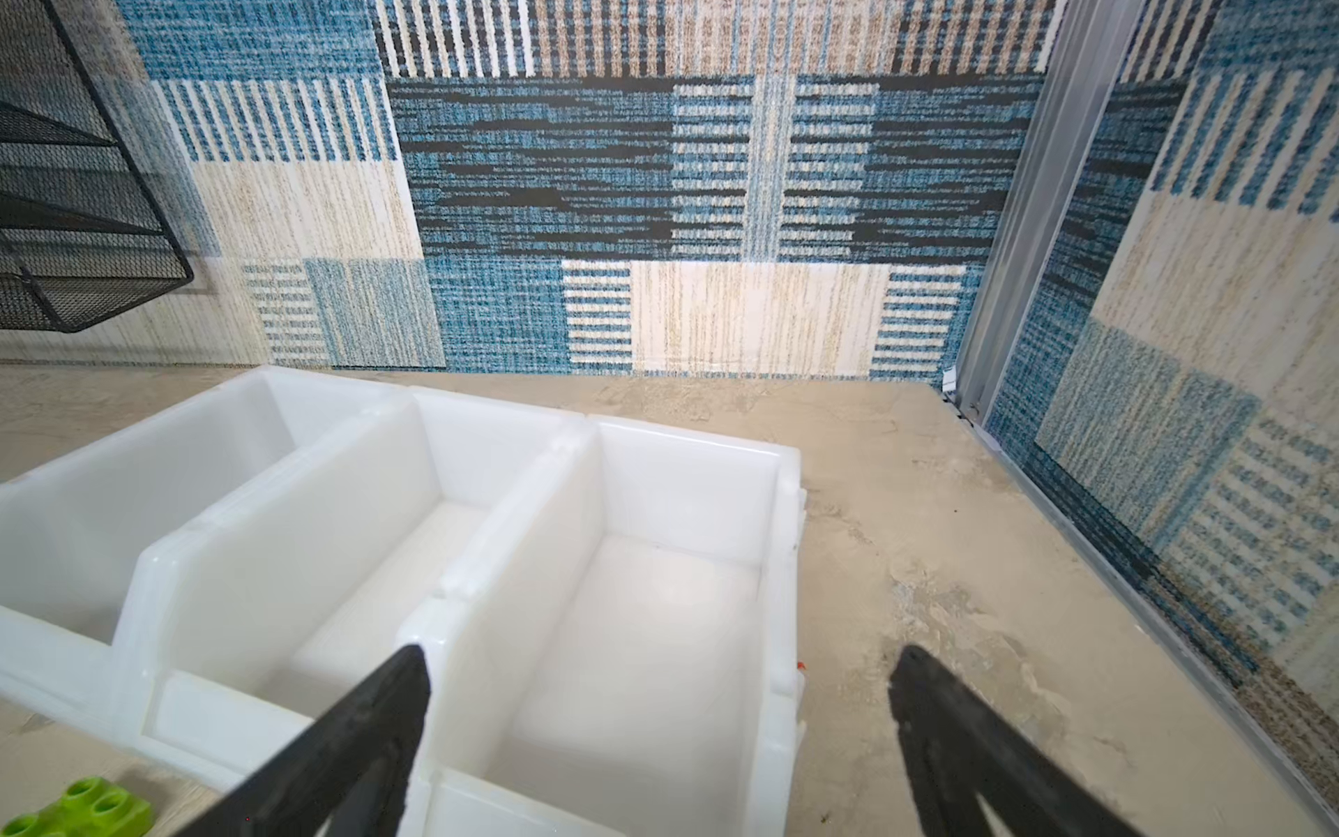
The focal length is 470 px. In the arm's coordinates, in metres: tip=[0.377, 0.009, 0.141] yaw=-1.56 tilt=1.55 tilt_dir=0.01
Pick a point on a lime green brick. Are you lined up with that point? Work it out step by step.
Lime green brick: pixel (109, 809)
Where the gripper would land if it went straight down: below the picture
Offset right in the picture ≈ -0.202 m
Offset up in the picture ≈ 0.032 m
Picture right, in the arm's axes = (cos(yaw), sin(yaw)) = (cos(-1.56), sin(-1.56)) = (0.011, -1.000)
Picture up, in the arm's axes = (-sin(yaw), cos(yaw)) = (1.000, 0.011)
Move = offset right · picture right + offset up · picture up = -0.202 · (0.011, -1.000) + 0.032 · (1.000, 0.011) = (0.030, 0.202) m
Target = tip + move = (0.377, 0.009) + (0.030, 0.202) = (0.407, 0.211) m
Distance to move = √(0.030² + 0.202²) = 0.204 m
Lined up (within 0.02 m)? 0.204 ≥ 0.02, so no
